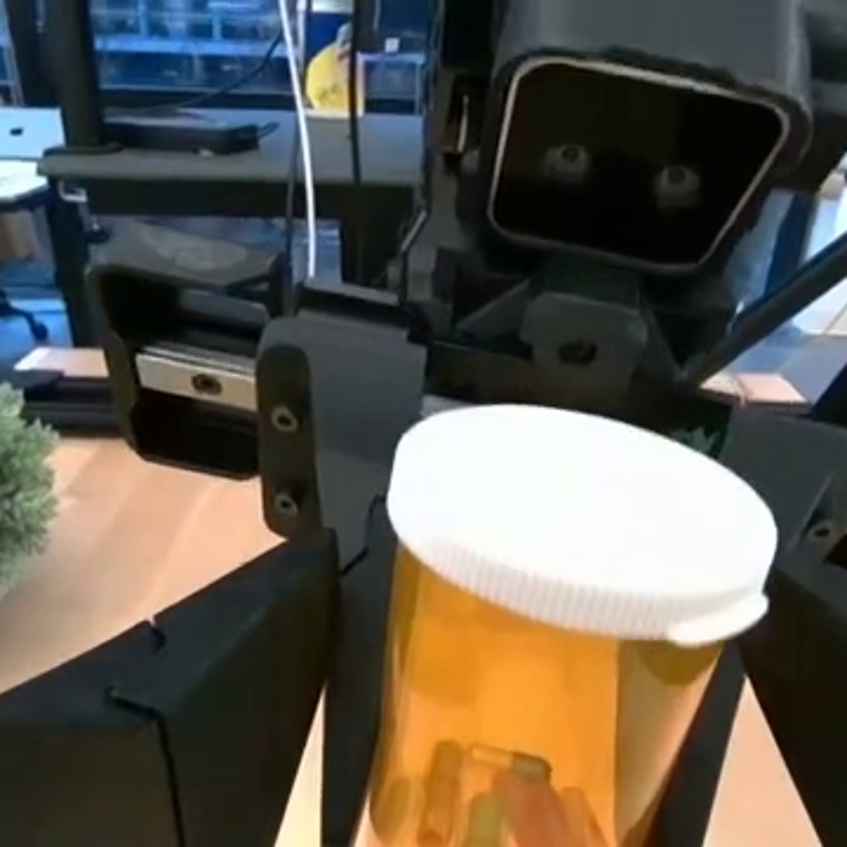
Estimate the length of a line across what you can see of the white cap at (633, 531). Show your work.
Real size ≈ 4.3 cm
Endpoints: (389, 489), (772, 555)
Size in the image = √((772 − 389)² + (555 − 489)²) = 389 px
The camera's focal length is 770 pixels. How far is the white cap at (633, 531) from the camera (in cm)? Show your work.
Depth = focal length × real size / size in the image = 770 × 4.3 / 389 = 8.5 cm
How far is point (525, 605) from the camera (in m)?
0.08
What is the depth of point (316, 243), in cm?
90.9
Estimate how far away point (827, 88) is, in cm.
11.9
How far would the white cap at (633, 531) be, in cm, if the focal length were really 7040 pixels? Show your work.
Depth = focal length × real size / size in the image = 7040 × 4.3 / 389 = 77.8 cm
